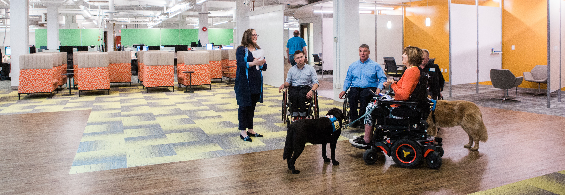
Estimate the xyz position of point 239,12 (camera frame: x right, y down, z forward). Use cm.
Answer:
(-136, -268, 1227)

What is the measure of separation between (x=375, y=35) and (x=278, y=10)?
3.87 meters

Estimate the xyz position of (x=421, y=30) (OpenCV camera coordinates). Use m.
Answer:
(4.41, -2.13, 12.29)

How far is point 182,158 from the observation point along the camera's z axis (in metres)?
3.97

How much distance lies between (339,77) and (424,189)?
461 centimetres

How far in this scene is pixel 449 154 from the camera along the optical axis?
397cm

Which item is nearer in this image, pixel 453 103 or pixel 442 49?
pixel 453 103

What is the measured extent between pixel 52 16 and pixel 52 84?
32.9ft

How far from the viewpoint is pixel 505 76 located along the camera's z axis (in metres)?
8.23

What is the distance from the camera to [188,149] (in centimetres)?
432

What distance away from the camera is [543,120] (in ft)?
18.9

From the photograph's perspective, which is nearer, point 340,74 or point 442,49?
point 340,74

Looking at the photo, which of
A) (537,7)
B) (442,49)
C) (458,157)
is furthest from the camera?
(442,49)

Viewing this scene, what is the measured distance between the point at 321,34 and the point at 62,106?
8.68m

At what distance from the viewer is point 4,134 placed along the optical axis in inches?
200

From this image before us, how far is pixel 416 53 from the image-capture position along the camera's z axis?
3.45 m

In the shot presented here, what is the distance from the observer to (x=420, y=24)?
1230 cm

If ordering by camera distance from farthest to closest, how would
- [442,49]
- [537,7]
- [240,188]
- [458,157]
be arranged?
1. [442,49]
2. [537,7]
3. [458,157]
4. [240,188]

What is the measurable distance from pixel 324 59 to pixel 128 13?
1441 centimetres

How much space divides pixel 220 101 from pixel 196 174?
16.5 ft

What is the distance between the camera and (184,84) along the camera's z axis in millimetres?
10539

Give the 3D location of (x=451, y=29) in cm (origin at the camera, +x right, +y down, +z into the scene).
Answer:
(402, -162, 927)

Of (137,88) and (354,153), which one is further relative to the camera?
(137,88)
